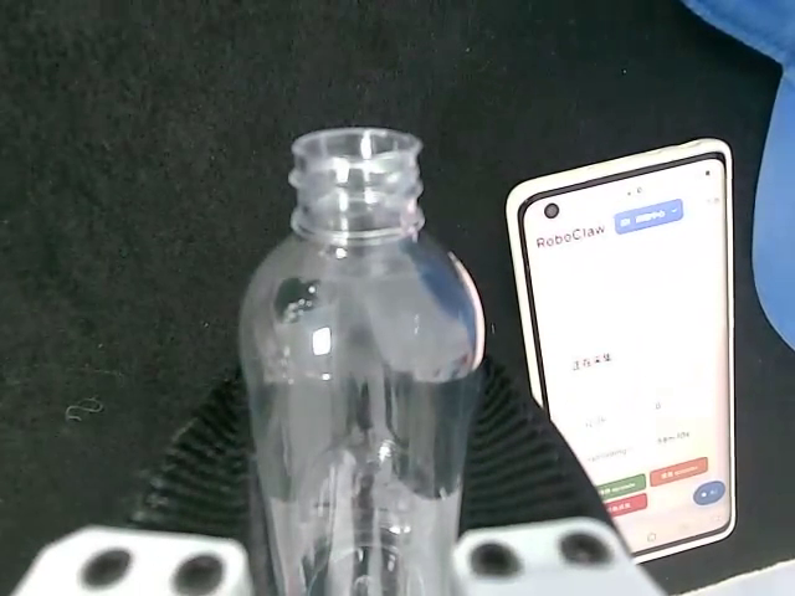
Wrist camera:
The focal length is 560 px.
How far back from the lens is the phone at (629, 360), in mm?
206 mm
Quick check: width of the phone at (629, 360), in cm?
8 cm
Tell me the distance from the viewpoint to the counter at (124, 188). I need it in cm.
17 cm
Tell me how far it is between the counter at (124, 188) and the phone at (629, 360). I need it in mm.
181 mm
